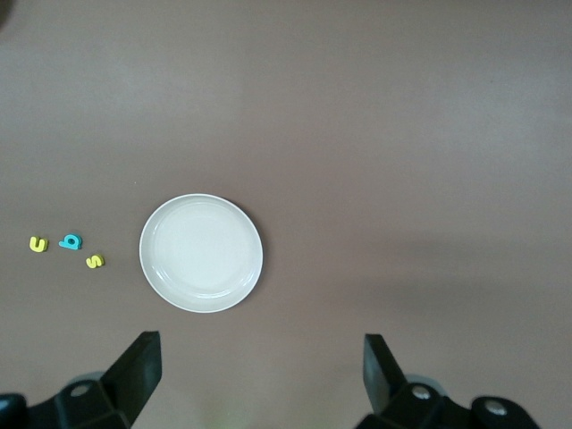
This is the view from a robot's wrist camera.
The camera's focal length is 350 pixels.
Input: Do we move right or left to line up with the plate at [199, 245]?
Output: left
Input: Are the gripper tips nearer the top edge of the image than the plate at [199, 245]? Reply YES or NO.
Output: NO
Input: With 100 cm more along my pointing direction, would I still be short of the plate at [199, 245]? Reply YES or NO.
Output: NO
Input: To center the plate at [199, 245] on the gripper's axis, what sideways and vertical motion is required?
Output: 13.2 cm left and 3.7 cm down
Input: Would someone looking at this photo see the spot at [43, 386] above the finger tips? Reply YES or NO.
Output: NO
